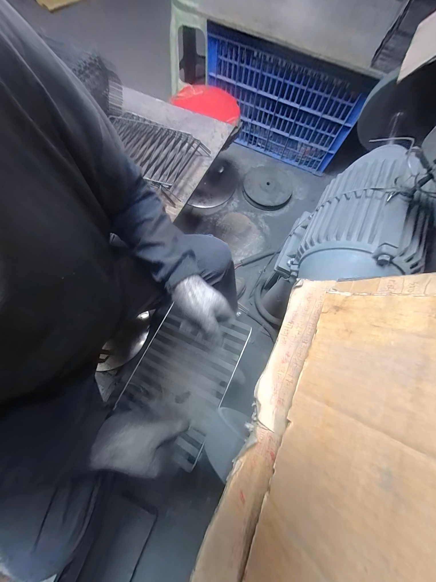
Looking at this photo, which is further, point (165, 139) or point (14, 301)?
point (165, 139)

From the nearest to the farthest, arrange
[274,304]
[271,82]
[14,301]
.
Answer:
[14,301] < [274,304] < [271,82]

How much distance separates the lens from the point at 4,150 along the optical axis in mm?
168

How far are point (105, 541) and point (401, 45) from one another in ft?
6.772

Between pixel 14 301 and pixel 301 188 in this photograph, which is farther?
pixel 301 188

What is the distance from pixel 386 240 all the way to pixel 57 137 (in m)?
0.438

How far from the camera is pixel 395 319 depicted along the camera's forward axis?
157 mm

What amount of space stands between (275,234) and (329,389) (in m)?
1.069

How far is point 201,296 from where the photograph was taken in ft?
1.230

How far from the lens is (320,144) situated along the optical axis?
122.0cm

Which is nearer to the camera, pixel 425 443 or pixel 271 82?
pixel 425 443

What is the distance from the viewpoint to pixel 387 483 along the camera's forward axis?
0.121 metres

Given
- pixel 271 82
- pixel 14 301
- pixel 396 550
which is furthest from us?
pixel 271 82

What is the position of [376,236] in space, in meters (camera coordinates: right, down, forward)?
(0.249, -0.086, 0.319)

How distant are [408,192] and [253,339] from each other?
2.419 ft

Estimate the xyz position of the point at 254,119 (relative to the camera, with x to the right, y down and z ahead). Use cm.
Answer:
(21.6, -102.2, 121.5)

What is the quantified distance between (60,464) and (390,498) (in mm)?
427

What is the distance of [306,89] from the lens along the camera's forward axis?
1029 millimetres

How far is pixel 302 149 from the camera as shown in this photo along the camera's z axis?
1.299 m

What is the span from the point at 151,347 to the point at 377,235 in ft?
1.490

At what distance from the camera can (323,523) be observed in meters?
0.136

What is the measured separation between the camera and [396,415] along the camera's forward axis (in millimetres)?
131

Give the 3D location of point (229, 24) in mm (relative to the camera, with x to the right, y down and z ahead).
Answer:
(53, -1205, 921)
